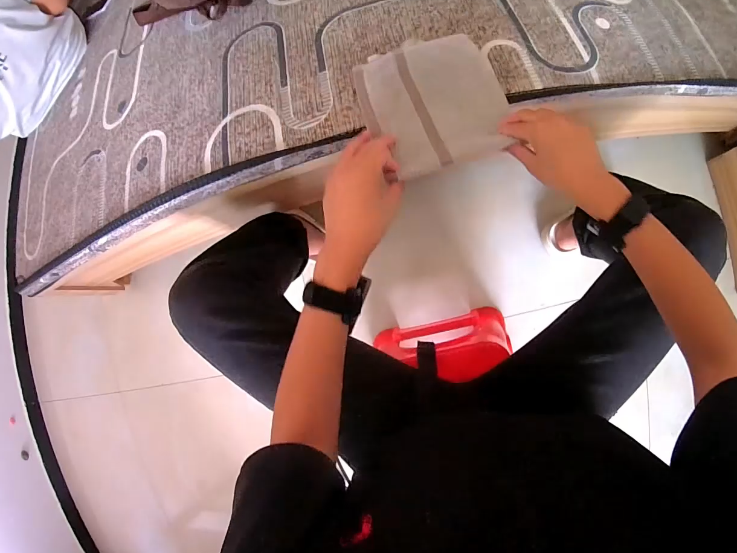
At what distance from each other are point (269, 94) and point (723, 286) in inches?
44.33

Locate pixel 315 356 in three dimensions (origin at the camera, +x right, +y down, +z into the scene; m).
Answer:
(-0.051, 0.075, 0.343)

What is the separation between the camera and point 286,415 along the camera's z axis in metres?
0.339

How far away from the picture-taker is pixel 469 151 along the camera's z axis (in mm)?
405

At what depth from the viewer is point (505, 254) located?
80.6 centimetres

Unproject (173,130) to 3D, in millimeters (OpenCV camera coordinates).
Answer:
(-325, -241, 518)

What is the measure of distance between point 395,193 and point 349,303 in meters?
0.126

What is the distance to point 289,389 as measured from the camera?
1.141 feet

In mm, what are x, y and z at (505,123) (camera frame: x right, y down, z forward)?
(143, -168, 358)

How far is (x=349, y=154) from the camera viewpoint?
1.273 feet

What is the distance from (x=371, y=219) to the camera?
1.182 ft

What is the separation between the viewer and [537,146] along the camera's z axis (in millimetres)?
326

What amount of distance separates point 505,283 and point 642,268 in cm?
53.6

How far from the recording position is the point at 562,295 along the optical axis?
774mm

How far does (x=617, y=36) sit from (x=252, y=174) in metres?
0.583

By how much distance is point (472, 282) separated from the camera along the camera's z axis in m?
0.820

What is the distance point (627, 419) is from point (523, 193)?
599 millimetres
